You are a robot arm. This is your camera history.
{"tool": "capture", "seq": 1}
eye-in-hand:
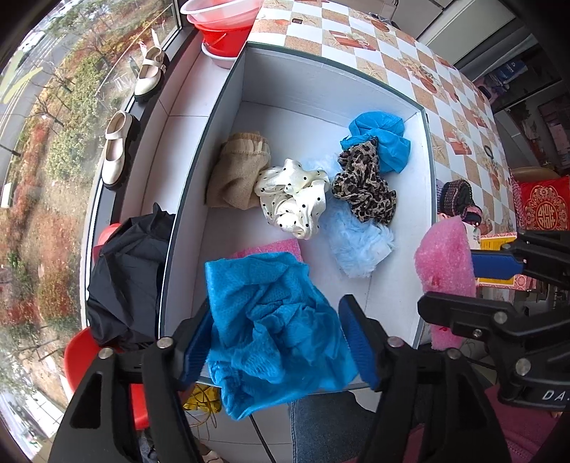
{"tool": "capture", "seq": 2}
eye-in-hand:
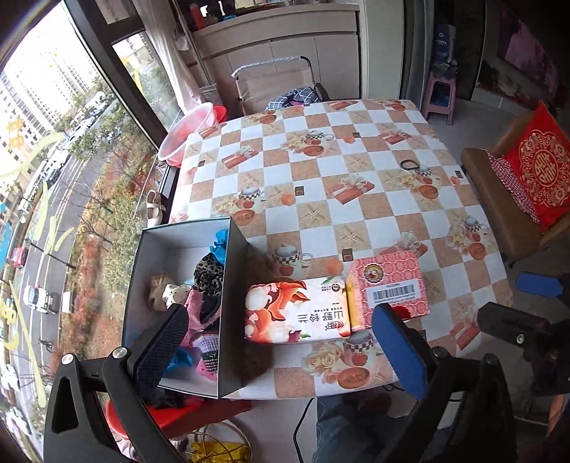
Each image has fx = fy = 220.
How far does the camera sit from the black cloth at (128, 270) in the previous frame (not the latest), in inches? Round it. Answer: 14 in
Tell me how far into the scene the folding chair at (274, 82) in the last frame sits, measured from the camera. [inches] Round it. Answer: 36 in
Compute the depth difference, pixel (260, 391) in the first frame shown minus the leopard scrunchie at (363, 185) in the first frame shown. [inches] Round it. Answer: -4 in
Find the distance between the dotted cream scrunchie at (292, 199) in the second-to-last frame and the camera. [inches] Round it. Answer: 7 in
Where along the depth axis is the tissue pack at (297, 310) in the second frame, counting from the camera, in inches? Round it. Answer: 12 in
